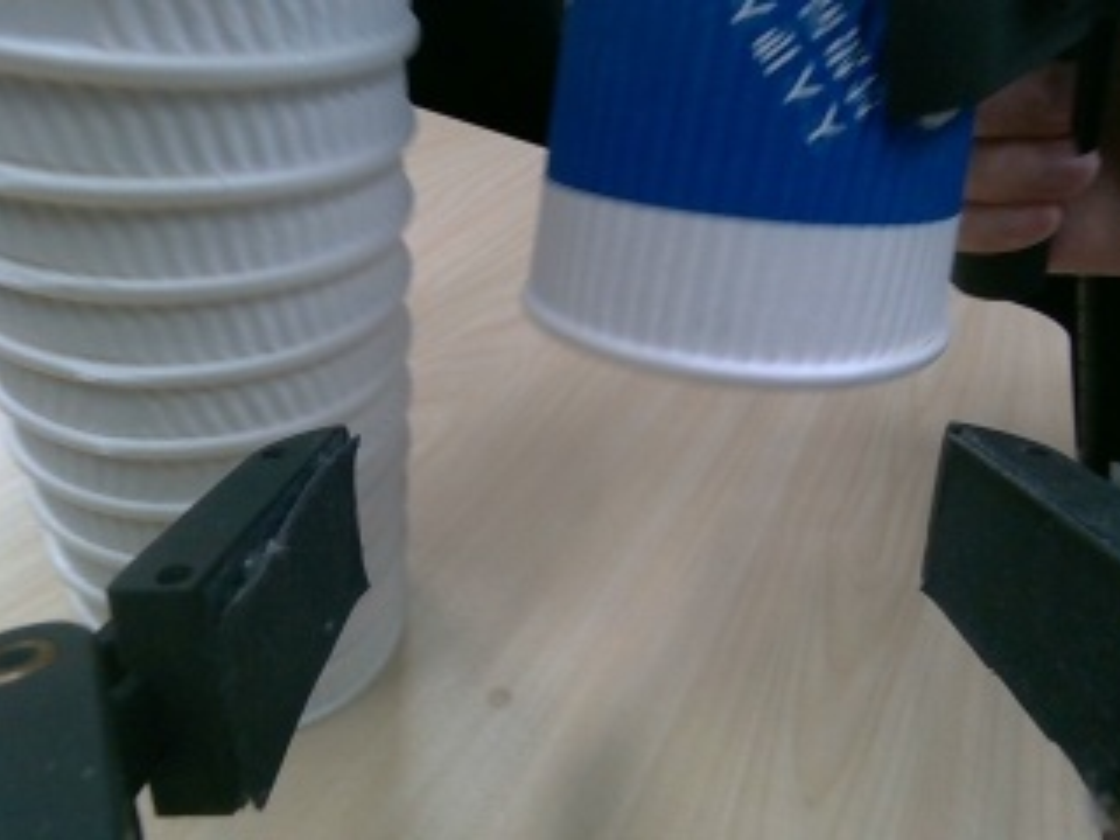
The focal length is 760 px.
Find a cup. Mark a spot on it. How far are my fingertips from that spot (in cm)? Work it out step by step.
Where the fingertips would meet: pixel (639, 463), depth ≈ 11.2 cm
Cup: pixel (747, 236), depth ≈ 10.6 cm
Forward = object depth - fingertip depth = 10.6 - 11.2 = -0.6 cm
Right of the fingertips ≈ 1.5 cm
Down from the fingertips ≈ -3.2 cm
Straight-line distance = sqrt(forward^2 + right^2 + down^2) = sqrt((-0.6)^2 + 1.5^2 + (-3.2)^2) = 3.6 cm
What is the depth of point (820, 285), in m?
0.109
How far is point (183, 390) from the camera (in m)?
0.119
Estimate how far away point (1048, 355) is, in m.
0.432
